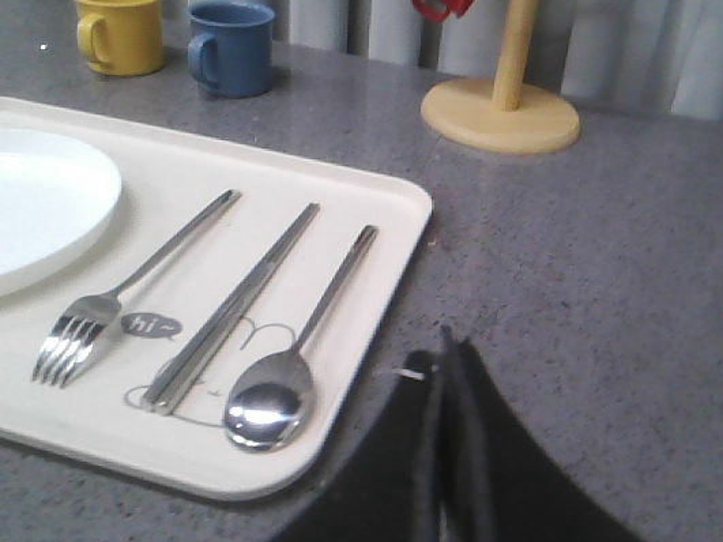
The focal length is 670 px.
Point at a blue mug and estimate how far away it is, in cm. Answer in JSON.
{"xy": [232, 44], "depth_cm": 57.6}
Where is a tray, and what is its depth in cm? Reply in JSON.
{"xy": [91, 421], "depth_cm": 29.3}
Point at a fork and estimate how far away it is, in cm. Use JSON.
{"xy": [68, 346], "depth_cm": 31.8}
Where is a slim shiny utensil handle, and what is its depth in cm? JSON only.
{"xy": [177, 377], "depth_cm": 31.2}
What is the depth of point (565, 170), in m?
0.550
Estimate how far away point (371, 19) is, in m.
0.729
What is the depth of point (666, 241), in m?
0.474
